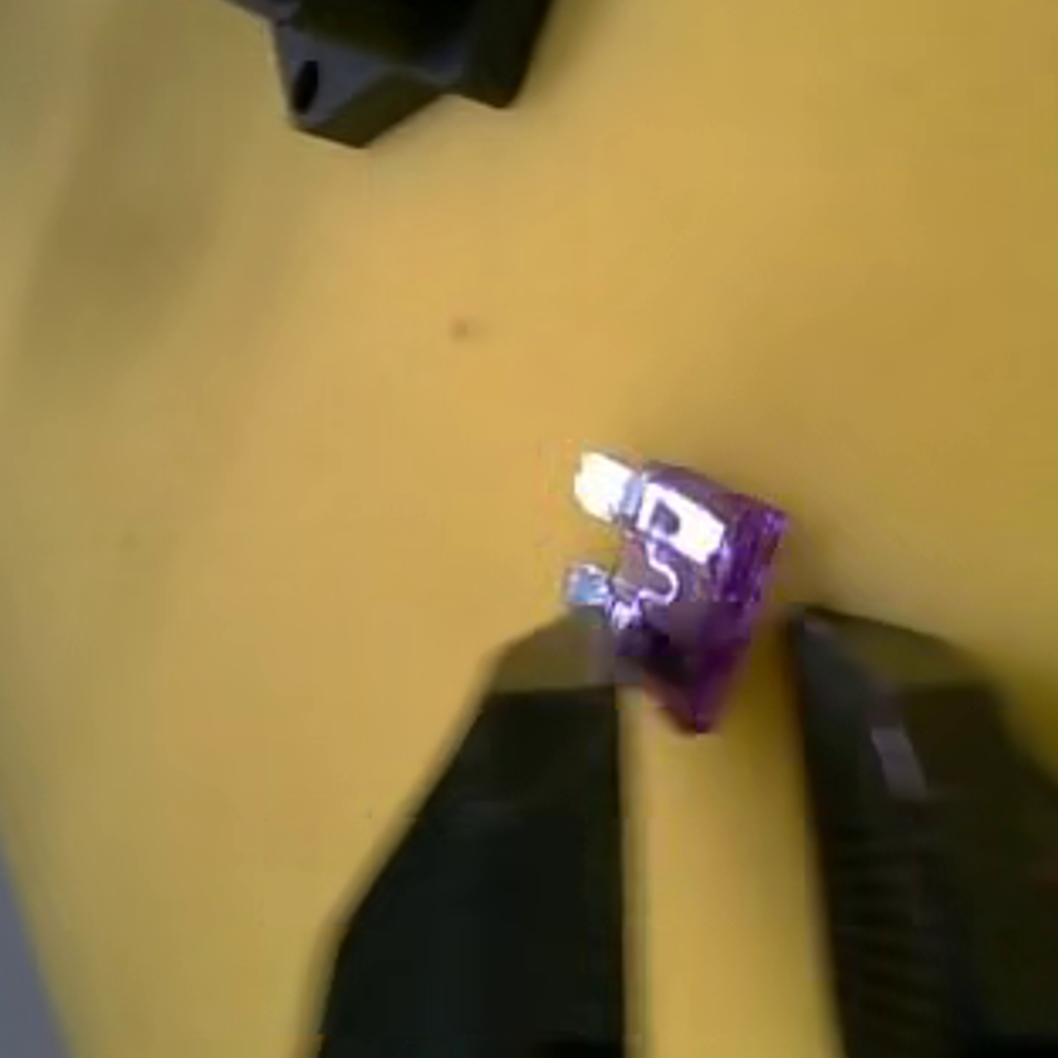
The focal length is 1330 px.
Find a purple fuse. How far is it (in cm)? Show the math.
Position in the image: (684, 576)
Edge pixels: (632, 672), (689, 474)
Apparent size = √((689 − 632)² + (672 − 474)²) = 206 px
Real size ≈ 1.6 cm
Distance from the camera = focal length × real size ÷ apparent size = 1330 × 1.6 ÷ 206 = 10.3 cm
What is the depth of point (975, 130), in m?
0.090
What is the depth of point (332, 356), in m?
0.150
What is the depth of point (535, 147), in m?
0.125
